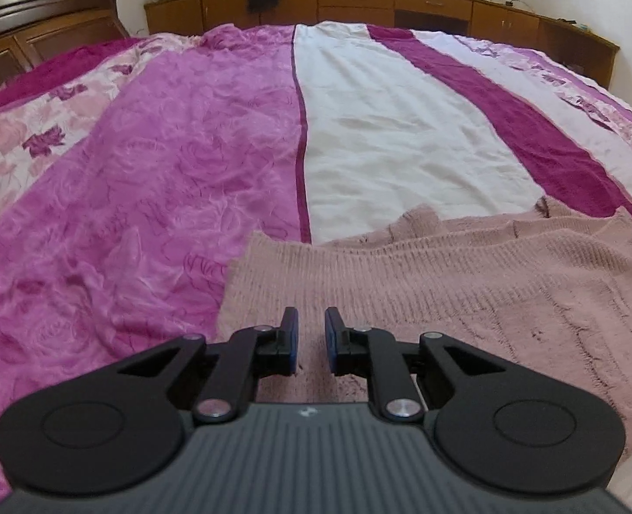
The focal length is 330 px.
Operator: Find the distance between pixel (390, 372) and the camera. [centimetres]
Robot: ~7.5cm
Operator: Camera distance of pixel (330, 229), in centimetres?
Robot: ~27.4cm
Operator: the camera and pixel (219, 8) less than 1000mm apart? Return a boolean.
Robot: false
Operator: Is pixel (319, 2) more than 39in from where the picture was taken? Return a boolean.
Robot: true
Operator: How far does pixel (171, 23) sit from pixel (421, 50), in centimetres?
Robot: ~181.4cm
